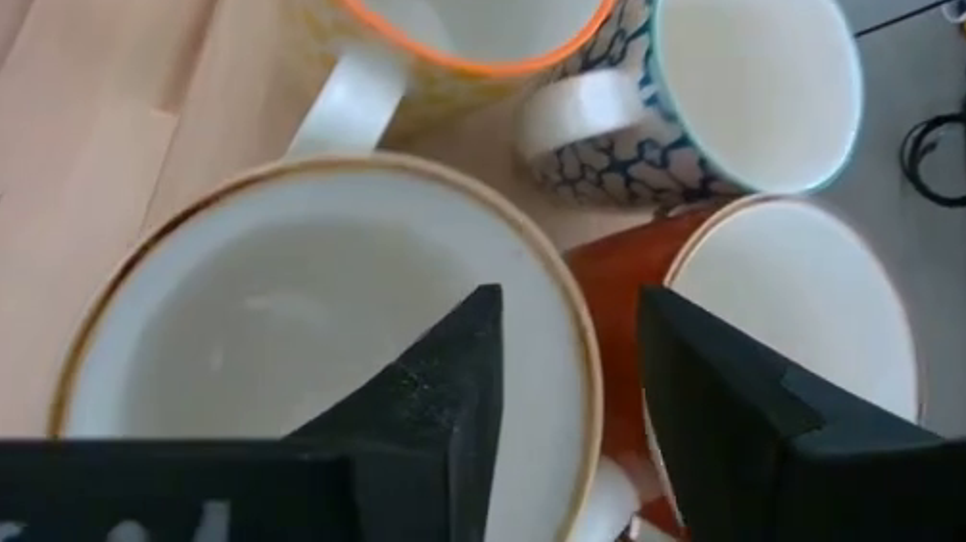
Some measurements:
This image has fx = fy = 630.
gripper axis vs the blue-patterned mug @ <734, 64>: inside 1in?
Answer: nope
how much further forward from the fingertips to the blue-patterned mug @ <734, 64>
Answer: 9.1cm
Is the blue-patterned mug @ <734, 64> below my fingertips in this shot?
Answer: nope
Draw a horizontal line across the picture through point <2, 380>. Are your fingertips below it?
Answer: nope
